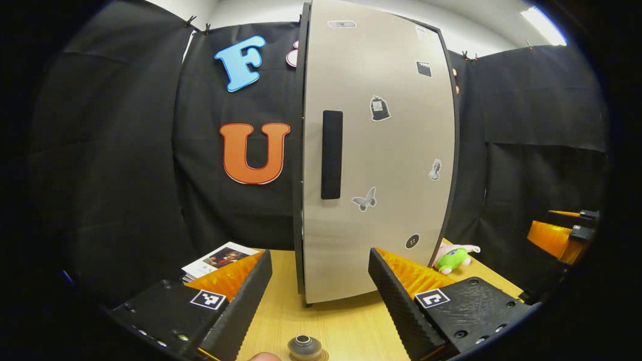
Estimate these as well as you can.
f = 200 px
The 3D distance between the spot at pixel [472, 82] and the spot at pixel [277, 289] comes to 1.566m.
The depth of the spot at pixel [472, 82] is 0.796m.
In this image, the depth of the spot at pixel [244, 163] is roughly 0.765m.
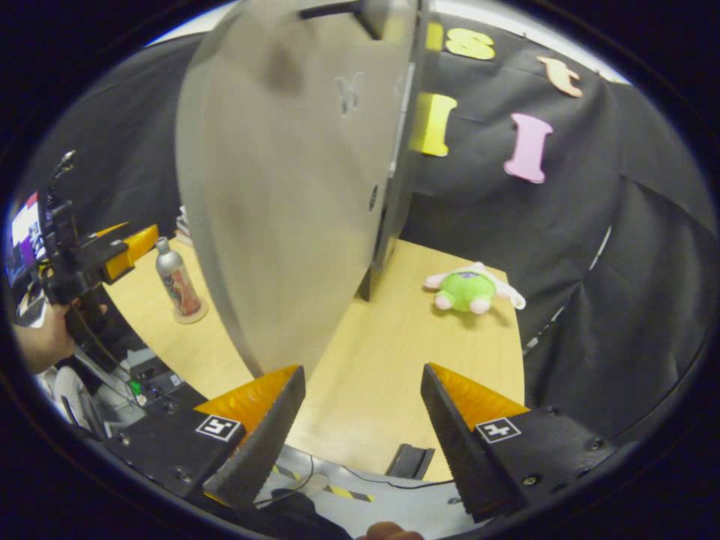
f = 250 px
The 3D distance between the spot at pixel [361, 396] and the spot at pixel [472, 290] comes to 0.323m.
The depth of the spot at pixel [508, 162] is 0.535m.
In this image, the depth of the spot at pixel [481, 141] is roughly 0.535m.
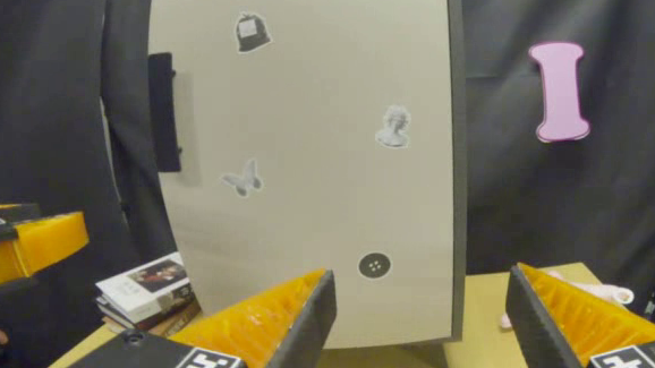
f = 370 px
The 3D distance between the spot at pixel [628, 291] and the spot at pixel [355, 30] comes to 0.629m.
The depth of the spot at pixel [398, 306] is 0.401m.
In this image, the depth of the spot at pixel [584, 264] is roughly 0.754m.
